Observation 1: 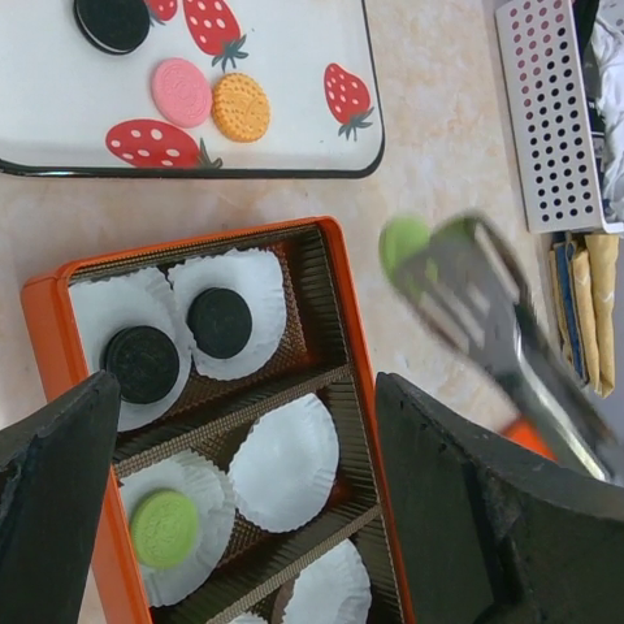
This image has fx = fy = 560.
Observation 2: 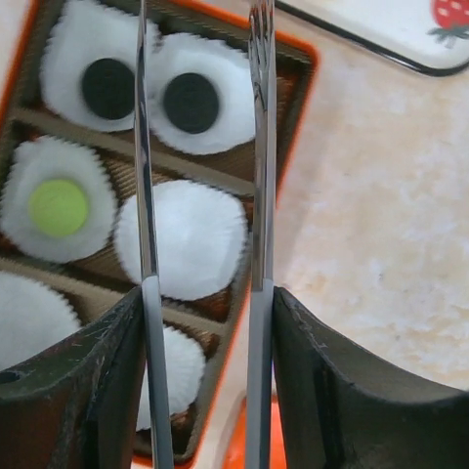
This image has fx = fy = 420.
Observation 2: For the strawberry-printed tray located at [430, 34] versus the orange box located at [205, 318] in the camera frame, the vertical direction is up.
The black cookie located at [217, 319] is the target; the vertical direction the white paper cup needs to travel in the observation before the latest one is up.
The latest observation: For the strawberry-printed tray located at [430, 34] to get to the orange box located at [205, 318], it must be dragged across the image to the left.
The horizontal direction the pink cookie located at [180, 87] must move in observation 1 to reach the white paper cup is right.
